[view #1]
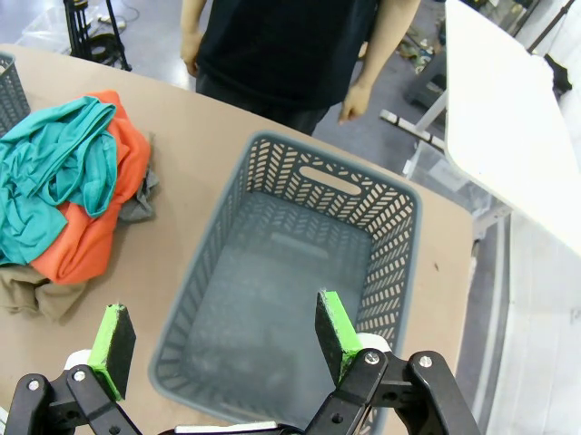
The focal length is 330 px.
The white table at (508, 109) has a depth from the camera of 31.6in.
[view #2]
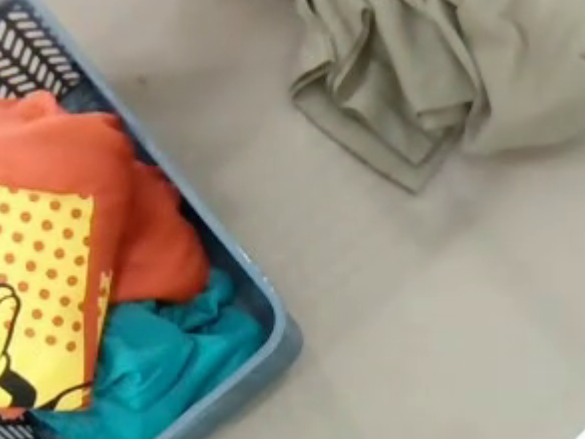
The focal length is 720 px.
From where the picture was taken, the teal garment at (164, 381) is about 17.1in away.
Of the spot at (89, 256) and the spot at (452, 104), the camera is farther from the spot at (452, 104).
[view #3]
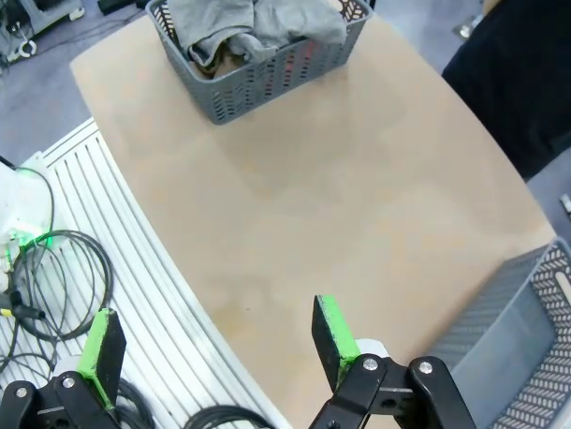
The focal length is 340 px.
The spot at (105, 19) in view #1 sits 70.4in from the camera.
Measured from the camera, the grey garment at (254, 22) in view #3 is 15.7in away.
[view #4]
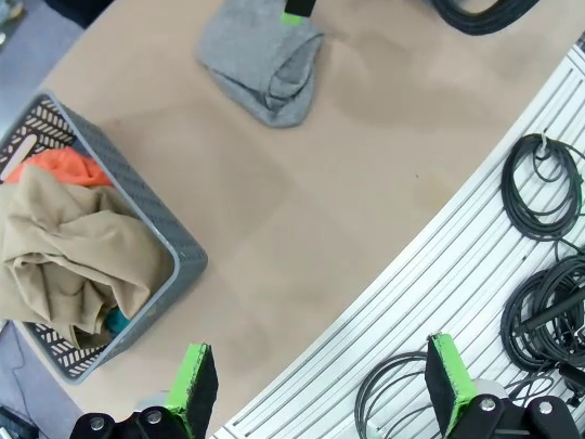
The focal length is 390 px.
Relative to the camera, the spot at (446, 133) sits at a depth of 18.8in.
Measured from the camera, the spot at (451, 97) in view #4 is 18.8in away.
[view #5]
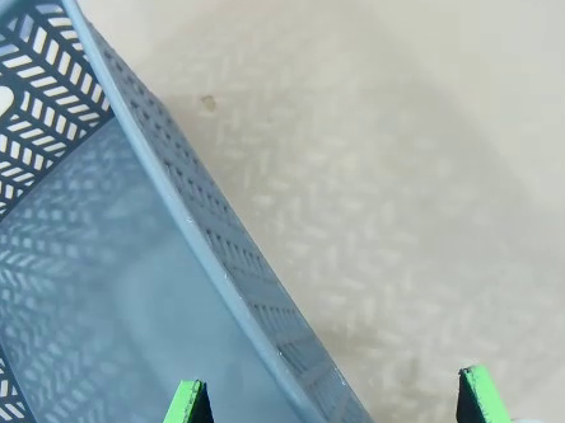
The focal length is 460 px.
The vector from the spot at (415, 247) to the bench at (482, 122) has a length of 3.3in.
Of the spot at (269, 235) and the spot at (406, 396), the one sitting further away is the spot at (269, 235).
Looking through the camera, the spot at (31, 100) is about 9.6in away.
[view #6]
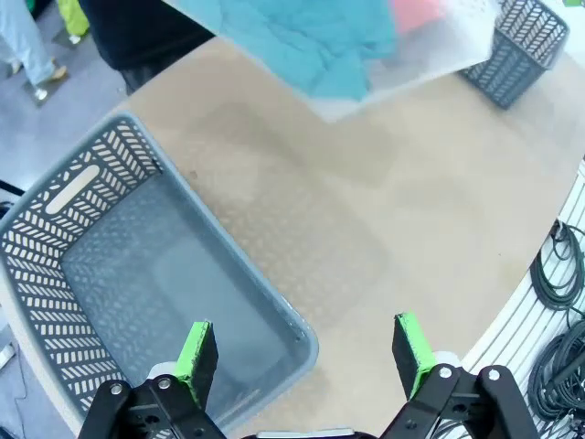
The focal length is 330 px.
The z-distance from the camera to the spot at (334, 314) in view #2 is 19.1in.
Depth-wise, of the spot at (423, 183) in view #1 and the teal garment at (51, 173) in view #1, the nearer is the teal garment at (51, 173) in view #1.
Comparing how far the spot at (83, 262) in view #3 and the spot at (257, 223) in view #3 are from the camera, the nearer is the spot at (257, 223) in view #3.
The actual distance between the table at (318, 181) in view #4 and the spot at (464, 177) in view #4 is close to 7.5in.
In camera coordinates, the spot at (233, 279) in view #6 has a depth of 14.8in.
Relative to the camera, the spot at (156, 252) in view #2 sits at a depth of 18.0in.
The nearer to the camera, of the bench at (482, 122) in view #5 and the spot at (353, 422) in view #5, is the spot at (353, 422) in view #5.
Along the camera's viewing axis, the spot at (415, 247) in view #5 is 9.6in out.
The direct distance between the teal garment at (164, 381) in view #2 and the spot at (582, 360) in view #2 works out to 10.7in.
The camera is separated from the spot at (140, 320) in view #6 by 14.1in.
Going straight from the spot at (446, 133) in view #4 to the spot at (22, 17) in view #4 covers 86.7in.
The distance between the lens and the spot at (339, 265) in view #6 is 15.1in.
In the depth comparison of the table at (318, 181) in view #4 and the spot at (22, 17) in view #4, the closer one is the table at (318, 181) in view #4.
